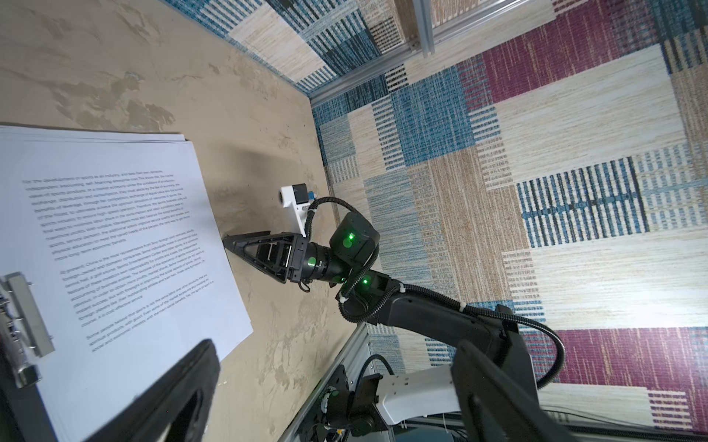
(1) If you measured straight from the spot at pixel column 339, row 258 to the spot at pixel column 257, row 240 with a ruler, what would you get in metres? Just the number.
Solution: 0.147
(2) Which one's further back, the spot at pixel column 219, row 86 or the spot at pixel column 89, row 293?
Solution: spot at pixel column 219, row 86
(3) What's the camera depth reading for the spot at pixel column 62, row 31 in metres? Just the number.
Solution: 0.278
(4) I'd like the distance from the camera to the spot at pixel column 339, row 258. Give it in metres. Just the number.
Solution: 0.427
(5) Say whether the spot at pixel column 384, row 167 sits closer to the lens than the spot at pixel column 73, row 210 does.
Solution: Nope.
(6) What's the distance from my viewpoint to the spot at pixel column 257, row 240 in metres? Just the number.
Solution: 0.337
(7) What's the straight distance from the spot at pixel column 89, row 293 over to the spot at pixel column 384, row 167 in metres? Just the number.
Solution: 0.693
